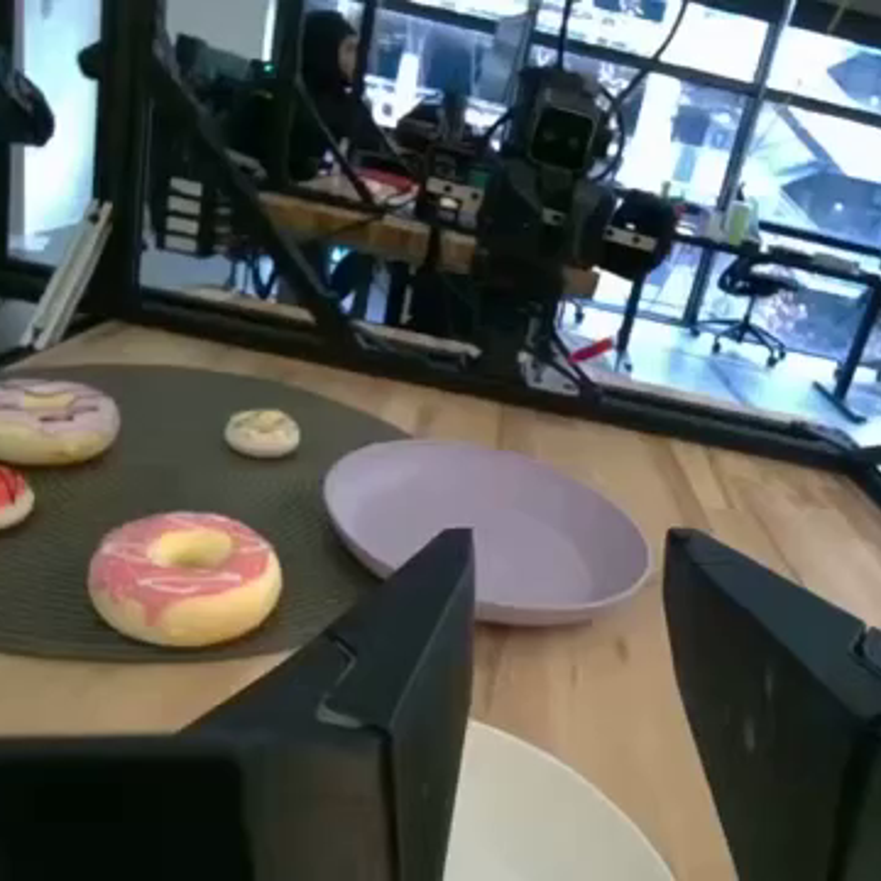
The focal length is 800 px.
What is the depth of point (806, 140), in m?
4.263
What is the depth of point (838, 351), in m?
4.522
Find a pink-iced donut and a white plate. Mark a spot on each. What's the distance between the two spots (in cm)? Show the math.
Pink-iced donut: pixel (184, 566), depth ~ 35.7 cm
White plate: pixel (544, 830), depth ~ 28.9 cm
Difference across the image ~ 18.0 cm
Depth difference = 35.7 - 28.9 = 6.8 cm
Distance = sqrt(difference across the image**2 + depth difference**2) = sqrt(18.0**2 + 6.8**2) = 19.2 cm
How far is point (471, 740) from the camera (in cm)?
31.0
